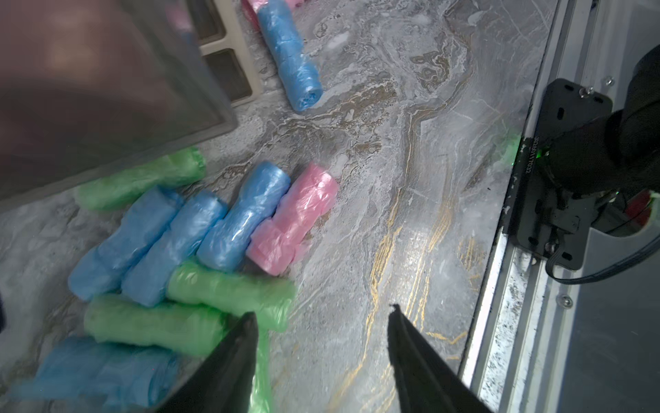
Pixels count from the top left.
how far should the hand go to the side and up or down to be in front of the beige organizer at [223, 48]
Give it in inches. left by 3.3, then up by 4.1
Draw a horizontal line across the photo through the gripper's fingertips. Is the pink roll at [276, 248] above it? yes
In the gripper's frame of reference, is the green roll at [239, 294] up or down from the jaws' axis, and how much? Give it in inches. down by 2.8
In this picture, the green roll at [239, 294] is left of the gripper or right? left
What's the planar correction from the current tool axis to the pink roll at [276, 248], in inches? left by 1.7, then down by 1.6
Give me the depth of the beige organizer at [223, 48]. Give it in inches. 7.4
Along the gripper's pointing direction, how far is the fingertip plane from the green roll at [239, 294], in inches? 3.1
